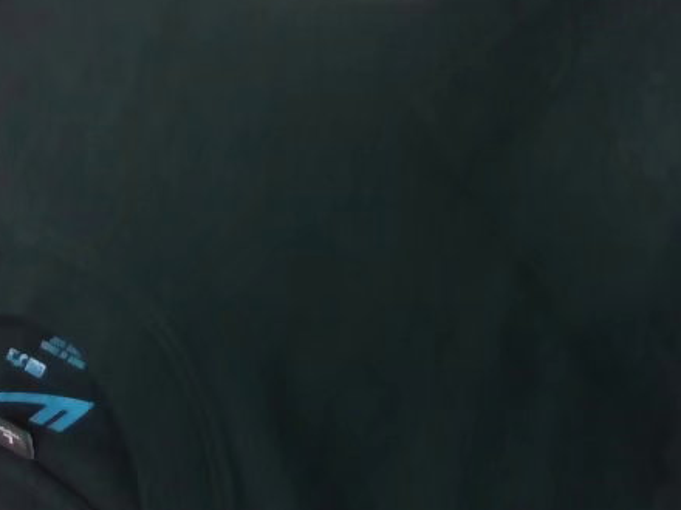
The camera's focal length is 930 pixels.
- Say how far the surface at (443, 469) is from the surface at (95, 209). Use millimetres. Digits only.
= 140
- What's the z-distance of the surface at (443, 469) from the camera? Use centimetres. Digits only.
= 22.1
